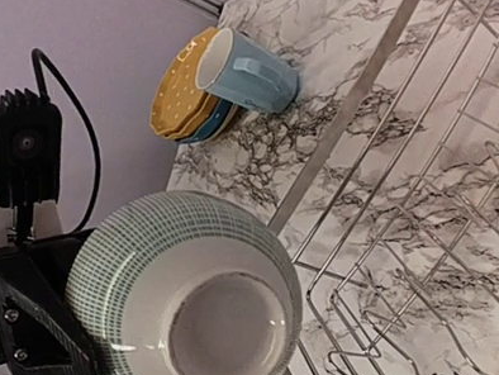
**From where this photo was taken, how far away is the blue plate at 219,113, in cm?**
61.9 cm or so.

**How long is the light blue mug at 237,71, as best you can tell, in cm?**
Best guess, 13.0 cm.

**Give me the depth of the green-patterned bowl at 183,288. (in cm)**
Estimated at 15.1 cm.

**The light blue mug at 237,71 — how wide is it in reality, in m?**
0.073 m or so.

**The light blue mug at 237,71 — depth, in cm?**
Somewhere near 48.0 cm.

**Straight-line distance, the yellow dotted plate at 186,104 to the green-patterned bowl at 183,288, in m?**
Around 0.544 m.

